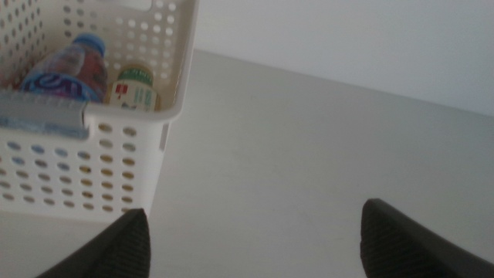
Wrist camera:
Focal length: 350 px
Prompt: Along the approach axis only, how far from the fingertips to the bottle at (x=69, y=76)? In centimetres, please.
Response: 21.0cm more.

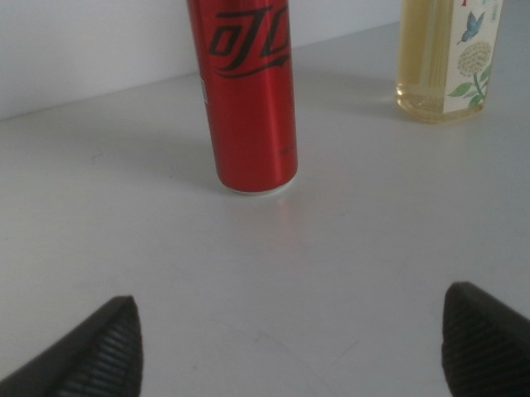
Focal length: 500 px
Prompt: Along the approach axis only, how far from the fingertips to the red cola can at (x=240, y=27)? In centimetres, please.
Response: 16.9cm more.

